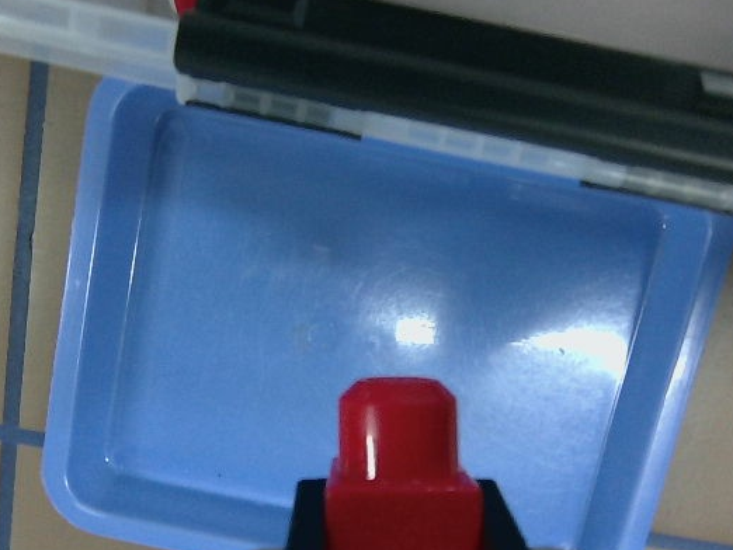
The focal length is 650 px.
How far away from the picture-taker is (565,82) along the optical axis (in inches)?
7.10

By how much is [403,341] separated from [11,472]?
247mm

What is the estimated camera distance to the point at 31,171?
14.00 inches

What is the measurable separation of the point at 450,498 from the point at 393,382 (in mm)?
29

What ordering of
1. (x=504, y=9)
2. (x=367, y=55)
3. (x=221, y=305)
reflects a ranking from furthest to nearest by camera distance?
(x=221, y=305)
(x=504, y=9)
(x=367, y=55)

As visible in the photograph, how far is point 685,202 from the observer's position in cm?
19.5

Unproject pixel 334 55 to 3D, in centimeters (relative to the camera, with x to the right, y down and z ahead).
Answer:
(-0.9, -6.0, 17.7)

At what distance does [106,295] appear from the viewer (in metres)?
0.350

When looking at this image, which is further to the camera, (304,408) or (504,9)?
(304,408)

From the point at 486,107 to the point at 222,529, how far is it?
289 millimetres

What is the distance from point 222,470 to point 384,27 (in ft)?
0.931

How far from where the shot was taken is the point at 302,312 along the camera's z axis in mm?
363

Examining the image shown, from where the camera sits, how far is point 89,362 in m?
0.352

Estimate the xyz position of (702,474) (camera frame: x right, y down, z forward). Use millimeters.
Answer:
(194, 115, 377)

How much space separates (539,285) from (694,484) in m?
0.150

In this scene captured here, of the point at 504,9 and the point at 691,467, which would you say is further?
the point at 691,467

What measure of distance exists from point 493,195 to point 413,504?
0.797 feet

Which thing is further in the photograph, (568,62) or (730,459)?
(730,459)

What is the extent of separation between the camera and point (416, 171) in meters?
0.352

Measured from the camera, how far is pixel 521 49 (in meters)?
0.182

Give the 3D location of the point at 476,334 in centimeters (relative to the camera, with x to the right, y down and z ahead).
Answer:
(6.2, 3.3, 36.4)

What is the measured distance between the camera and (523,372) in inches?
14.45

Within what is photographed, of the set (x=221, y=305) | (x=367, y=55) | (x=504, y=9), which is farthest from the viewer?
(x=221, y=305)
